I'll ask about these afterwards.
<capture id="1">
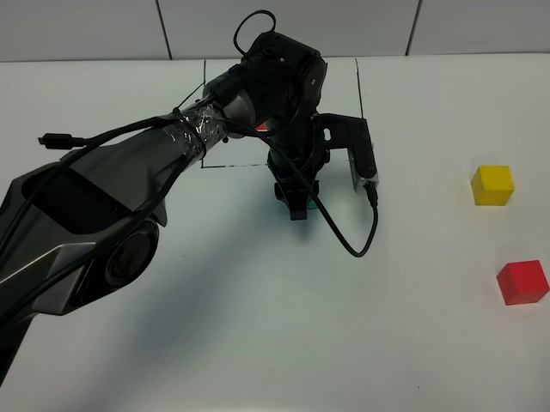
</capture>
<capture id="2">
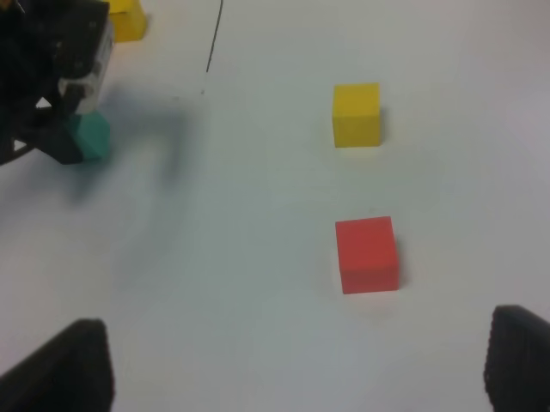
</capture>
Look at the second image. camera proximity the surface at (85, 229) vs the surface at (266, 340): the surface at (266, 340)
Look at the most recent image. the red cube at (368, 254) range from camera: 14 in
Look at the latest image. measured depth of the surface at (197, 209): 18 in
